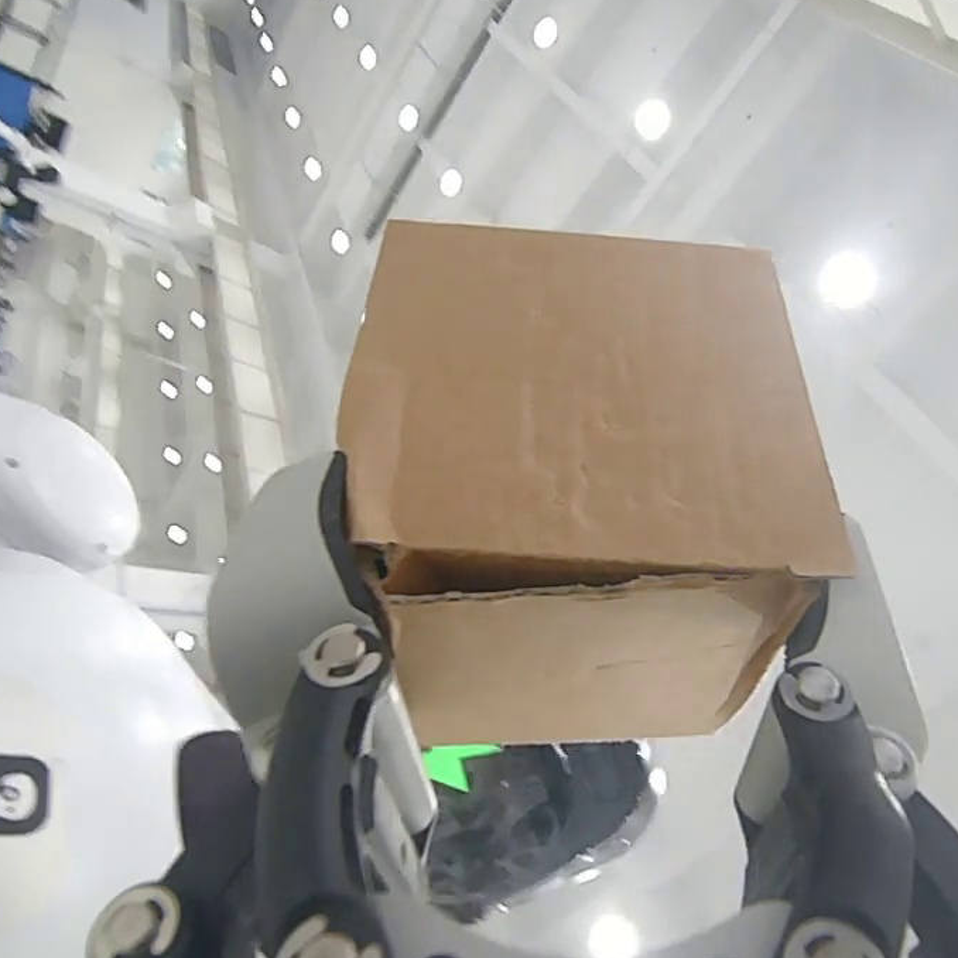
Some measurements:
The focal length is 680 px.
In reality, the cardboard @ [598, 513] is 7.7 cm wide.
